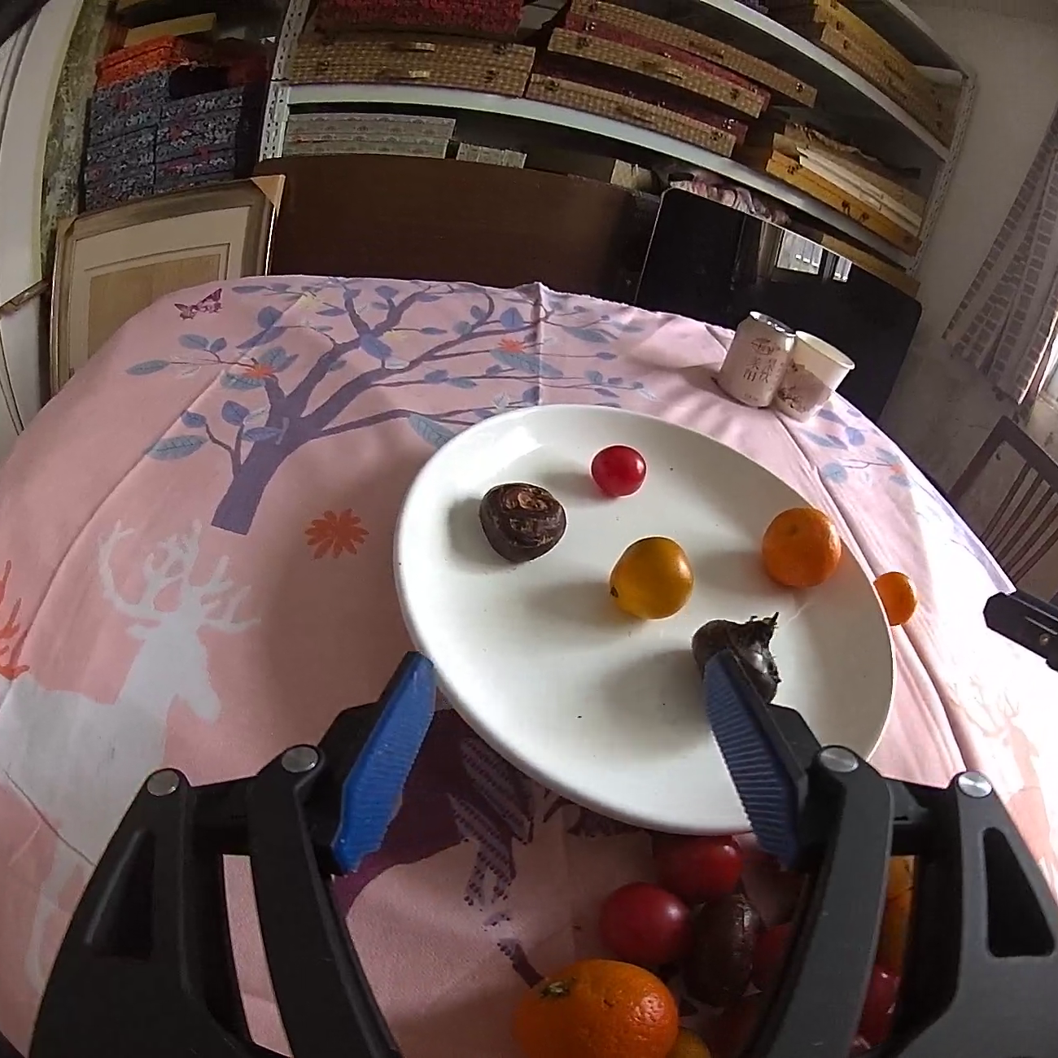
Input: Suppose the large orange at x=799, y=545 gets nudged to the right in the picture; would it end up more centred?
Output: No.
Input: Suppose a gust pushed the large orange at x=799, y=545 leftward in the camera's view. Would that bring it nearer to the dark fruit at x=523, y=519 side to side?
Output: Yes.
